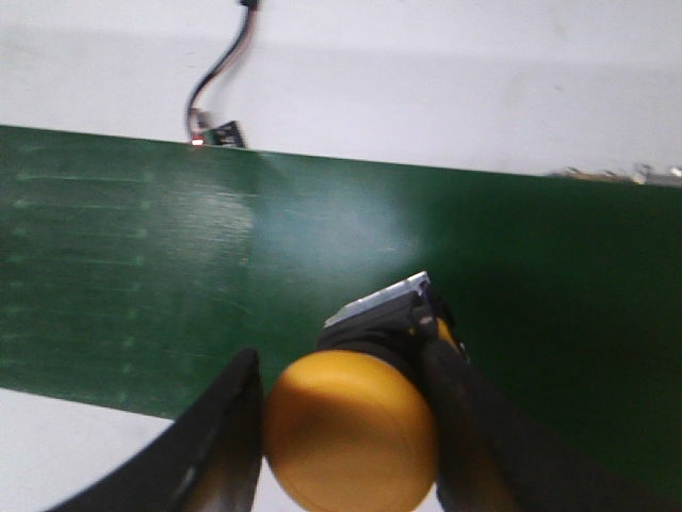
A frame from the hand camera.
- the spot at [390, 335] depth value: 12.2 centimeters.
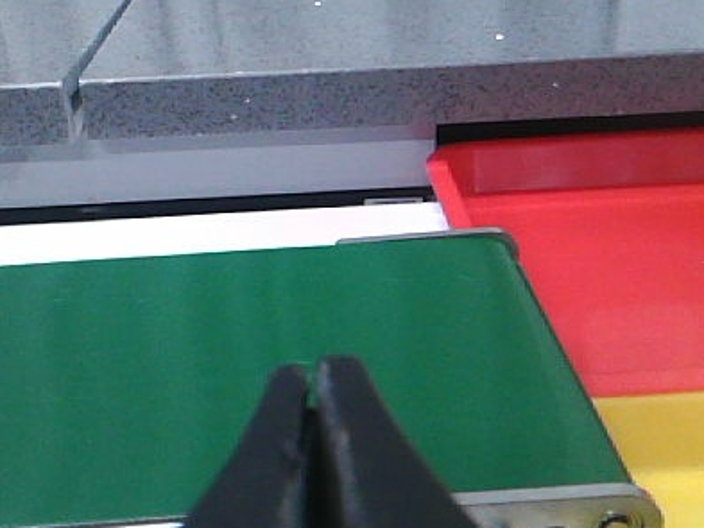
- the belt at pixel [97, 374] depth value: 30.3 centimeters.
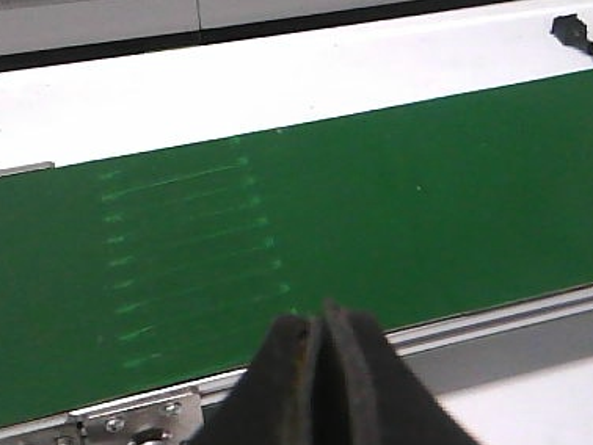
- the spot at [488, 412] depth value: 41.1 centimeters.
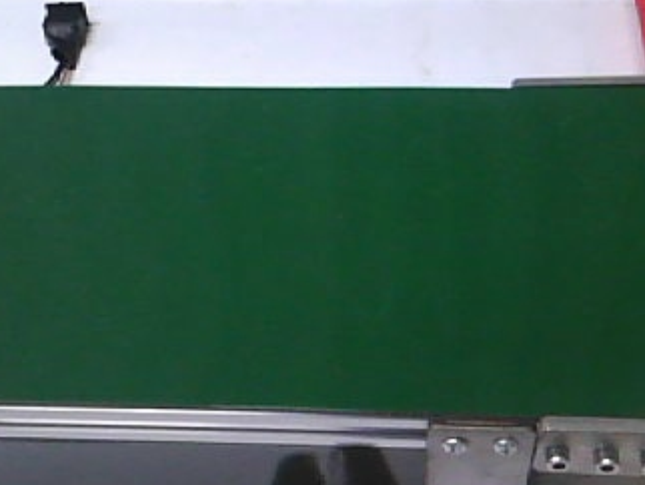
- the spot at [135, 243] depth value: 34.9 centimeters.
